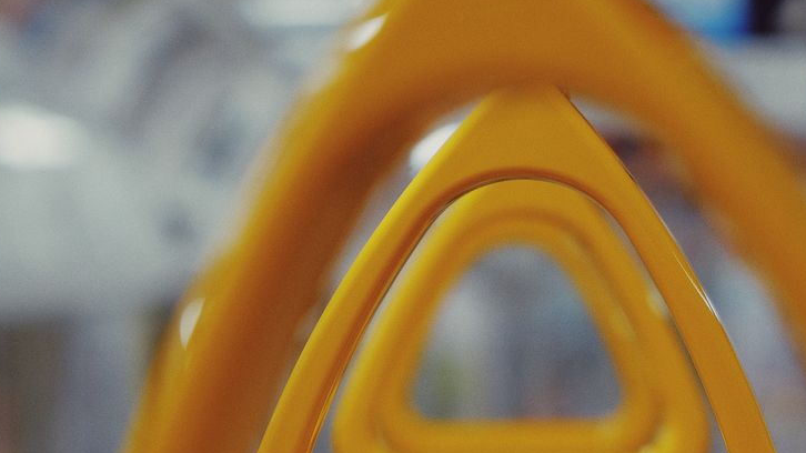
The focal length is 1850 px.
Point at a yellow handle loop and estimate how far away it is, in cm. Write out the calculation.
Position in the image: (370, 279)
Edges: (301, 355), (736, 360)
Size in the image = sqrt((736 - 301)^2 + (360 - 355)^2) = 435 px
Actual size: about 10.1 cm
Depth = focal length * actual size / size in the image = 1850 * 10.1 / 435 = 43.0 cm
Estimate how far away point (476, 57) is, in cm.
40.7
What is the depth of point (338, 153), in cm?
41.8
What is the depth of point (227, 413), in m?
0.424
